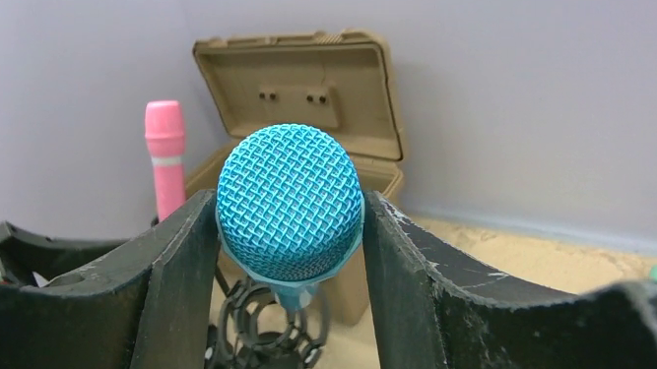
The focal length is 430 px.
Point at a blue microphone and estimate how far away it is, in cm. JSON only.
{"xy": [291, 199], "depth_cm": 11.9}
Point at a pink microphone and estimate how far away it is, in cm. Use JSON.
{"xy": [163, 113], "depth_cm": 47.4}
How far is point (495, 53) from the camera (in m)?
0.62
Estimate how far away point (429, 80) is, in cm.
70.4
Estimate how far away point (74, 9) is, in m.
0.74
